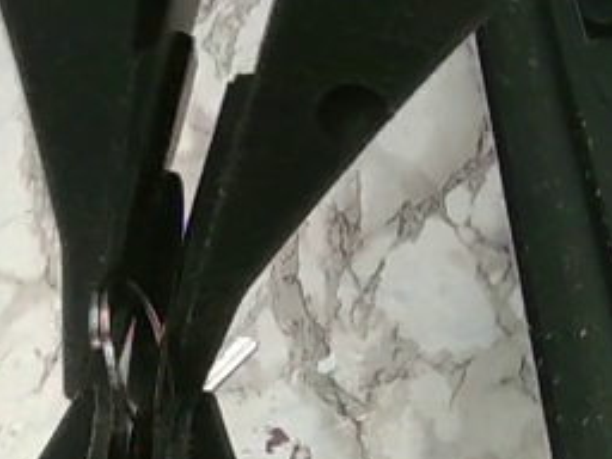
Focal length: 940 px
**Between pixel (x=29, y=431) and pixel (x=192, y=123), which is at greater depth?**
pixel (x=192, y=123)

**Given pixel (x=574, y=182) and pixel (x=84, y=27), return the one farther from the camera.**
pixel (x=574, y=182)

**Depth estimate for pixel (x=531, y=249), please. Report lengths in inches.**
14.6

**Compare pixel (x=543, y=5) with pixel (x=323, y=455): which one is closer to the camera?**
pixel (x=323, y=455)

